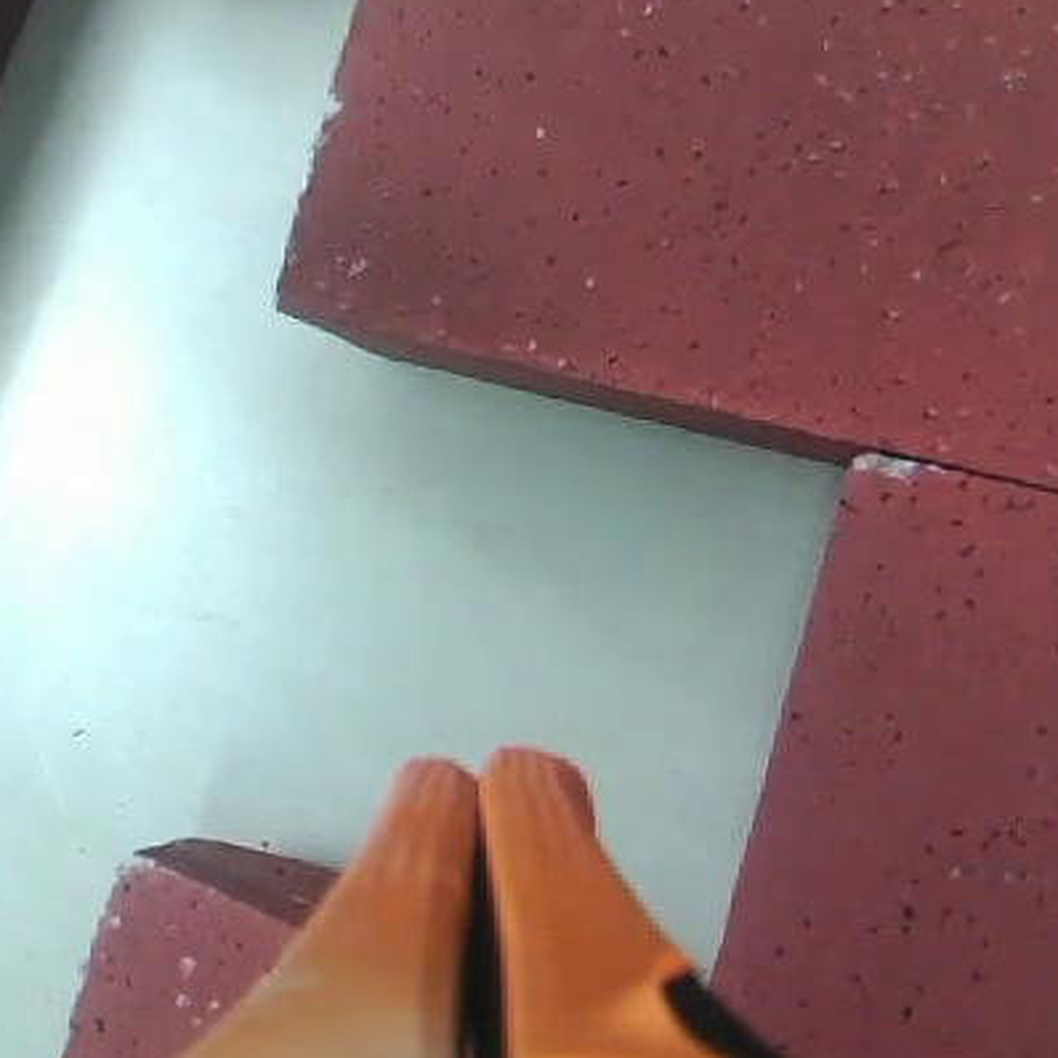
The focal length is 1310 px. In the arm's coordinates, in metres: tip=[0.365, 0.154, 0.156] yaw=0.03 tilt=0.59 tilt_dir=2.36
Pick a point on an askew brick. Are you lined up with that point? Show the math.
Askew brick: pixel (1040, 907)
Going straight down, the gripper lands at: (761, 731)
Gap right in the picture ≈ 0.044 m
Gap up in the picture ≈ -0.025 m
Picture right, in the arm's axes = (cos(yaw), sin(yaw)) = (cos(0.03), sin(0.03)) = (1.000, 0.030)
Picture up, in the arm's axes = (-sin(yaw), cos(yaw)) = (-0.030, 1.000)
Move = gap right × picture right + gap up × picture up = 0.044 × (1.000, 0.030) + (-0.025) × (-0.030, 1.000) = (0.045, -0.024) m
New position = tip + move = (0.365, 0.154) + (0.045, -0.024) = (0.410, 0.130) m
Distance to move = √(0.045² + (-0.024)²) = 0.051 m
Lined up (within 0.02 m)? 0.051 ≥ 0.02, so no
